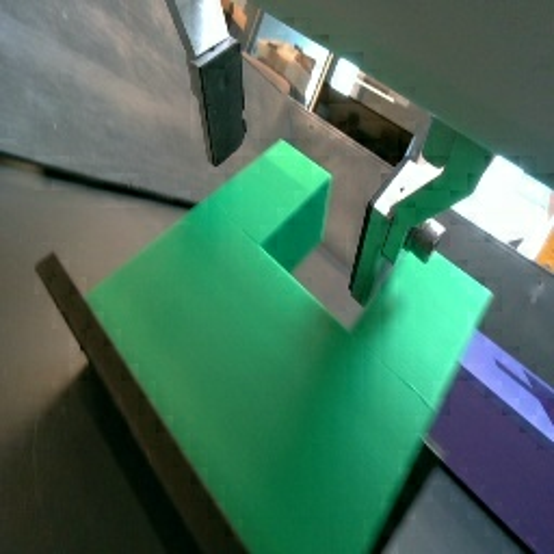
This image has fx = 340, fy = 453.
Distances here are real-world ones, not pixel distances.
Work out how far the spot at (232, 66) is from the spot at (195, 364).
9.2 cm.

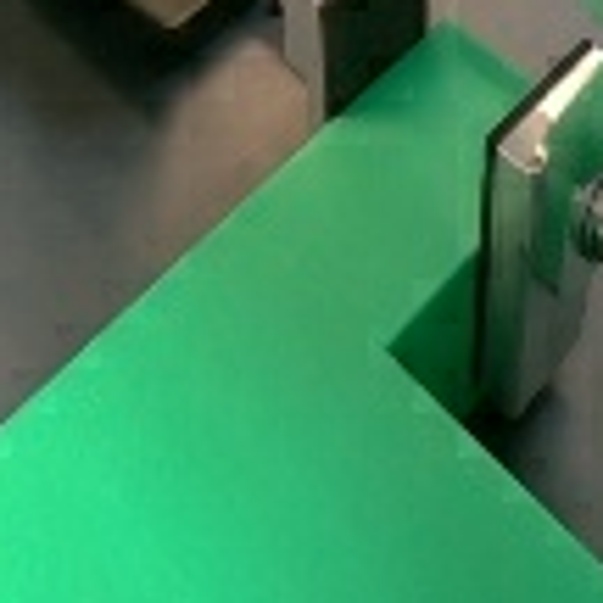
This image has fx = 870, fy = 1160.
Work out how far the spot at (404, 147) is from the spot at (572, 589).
6.0 cm.

